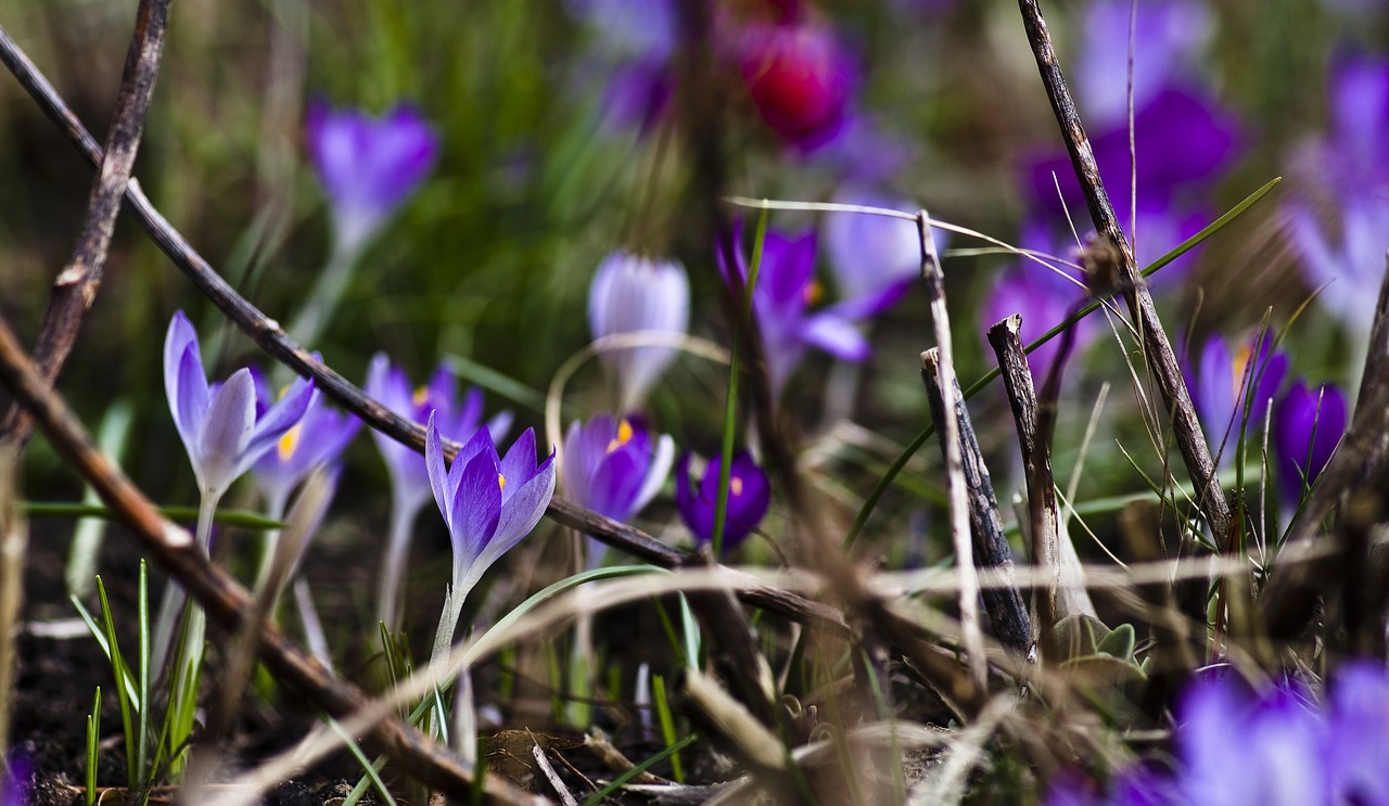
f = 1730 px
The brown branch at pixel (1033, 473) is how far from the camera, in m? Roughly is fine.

0.43 meters

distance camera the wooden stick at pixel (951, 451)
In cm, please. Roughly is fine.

40 centimeters

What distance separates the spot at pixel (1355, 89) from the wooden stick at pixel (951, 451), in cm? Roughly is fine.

50 centimeters

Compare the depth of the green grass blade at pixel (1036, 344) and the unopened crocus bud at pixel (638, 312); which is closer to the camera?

The green grass blade

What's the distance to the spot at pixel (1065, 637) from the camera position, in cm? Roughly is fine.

43 centimeters

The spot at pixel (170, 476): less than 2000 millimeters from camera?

Yes

